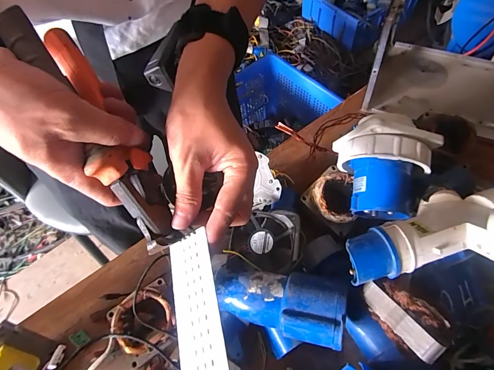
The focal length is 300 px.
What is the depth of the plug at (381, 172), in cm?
35.9
